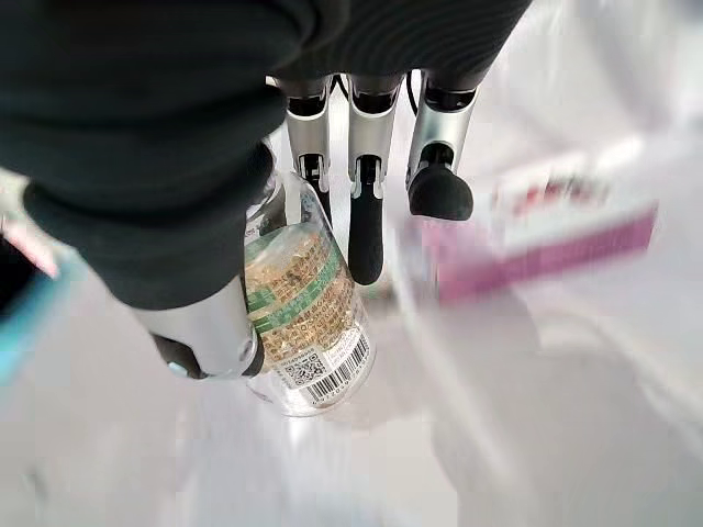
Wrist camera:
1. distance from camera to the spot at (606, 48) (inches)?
7.2 in.
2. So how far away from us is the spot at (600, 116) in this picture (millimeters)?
197 mm.
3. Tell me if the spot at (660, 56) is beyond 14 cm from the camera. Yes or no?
Yes.
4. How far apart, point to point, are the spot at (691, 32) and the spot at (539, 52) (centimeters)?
8.0 cm.
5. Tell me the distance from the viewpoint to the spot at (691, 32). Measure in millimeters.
174 mm.
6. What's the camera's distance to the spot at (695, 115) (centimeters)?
18.9 cm.
